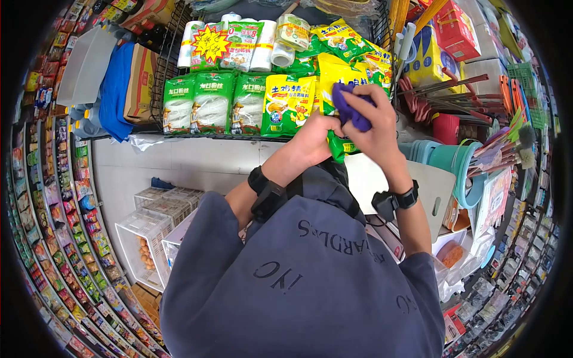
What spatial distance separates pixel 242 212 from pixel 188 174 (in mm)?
1183

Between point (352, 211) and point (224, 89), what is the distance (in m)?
0.498

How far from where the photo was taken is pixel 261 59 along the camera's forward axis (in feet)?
1.648

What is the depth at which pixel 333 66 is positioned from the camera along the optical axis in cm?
25.2

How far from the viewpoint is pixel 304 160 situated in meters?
0.314

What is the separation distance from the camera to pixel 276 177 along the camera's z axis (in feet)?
1.071

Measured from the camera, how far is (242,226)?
367 millimetres

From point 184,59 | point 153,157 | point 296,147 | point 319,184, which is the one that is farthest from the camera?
point 153,157

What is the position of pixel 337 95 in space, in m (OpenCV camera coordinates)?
(0.081, -0.130, 0.256)

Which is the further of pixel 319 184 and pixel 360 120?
pixel 319 184

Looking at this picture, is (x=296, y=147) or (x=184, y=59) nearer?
(x=296, y=147)

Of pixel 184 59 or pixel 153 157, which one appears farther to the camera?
pixel 153 157

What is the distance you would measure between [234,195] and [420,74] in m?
1.267

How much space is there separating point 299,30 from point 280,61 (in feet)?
0.431

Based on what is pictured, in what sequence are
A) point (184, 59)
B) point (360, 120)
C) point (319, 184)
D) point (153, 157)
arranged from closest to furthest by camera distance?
point (360, 120) → point (319, 184) → point (184, 59) → point (153, 157)

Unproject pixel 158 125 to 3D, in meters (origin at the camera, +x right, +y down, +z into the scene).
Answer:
(-0.486, -0.205, 0.556)

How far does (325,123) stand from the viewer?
27.9 centimetres

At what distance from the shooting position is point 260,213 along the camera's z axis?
0.314 meters

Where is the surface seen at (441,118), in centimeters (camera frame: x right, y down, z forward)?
(112.9, -43.6, 90.0)

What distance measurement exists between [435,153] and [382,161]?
911mm

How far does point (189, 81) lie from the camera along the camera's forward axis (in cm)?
48.1

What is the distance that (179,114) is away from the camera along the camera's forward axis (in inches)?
19.81

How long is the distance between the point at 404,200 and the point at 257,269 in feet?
0.912
